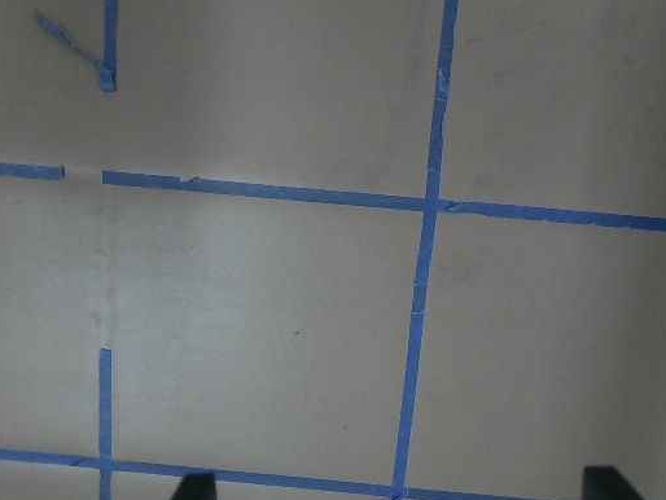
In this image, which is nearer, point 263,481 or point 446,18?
point 446,18

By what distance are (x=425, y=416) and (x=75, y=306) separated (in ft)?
0.949

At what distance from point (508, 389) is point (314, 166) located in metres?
0.230

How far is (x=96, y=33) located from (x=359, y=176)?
8.48 inches

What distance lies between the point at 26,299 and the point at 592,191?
440mm

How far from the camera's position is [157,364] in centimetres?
48.0

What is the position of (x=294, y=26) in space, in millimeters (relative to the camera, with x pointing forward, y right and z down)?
(433, -27, -158)

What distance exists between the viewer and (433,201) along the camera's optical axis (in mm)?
447

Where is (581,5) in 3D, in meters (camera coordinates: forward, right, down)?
(0.418, 0.173, -0.170)

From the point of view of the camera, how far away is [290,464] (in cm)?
48.9

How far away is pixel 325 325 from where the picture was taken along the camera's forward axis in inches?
18.41

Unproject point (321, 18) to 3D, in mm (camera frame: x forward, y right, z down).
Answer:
(431, -8, -163)

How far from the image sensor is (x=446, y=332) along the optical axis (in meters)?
0.463

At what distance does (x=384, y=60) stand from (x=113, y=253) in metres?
0.249

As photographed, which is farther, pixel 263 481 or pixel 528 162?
pixel 263 481

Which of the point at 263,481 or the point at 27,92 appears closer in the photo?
the point at 27,92

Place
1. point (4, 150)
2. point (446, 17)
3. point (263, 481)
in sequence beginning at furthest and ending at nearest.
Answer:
point (263, 481), point (4, 150), point (446, 17)

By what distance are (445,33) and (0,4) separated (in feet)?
1.047

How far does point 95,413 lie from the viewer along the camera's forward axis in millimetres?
490

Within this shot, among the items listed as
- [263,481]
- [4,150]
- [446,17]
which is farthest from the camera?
[263,481]

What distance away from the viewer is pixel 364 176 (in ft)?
1.466

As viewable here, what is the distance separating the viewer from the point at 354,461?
1.595ft

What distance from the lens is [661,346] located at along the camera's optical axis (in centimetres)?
45.4
